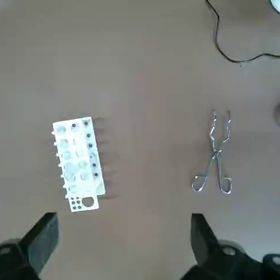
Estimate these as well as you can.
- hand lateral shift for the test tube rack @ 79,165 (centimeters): left 13.7
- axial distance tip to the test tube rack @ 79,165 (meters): 0.378
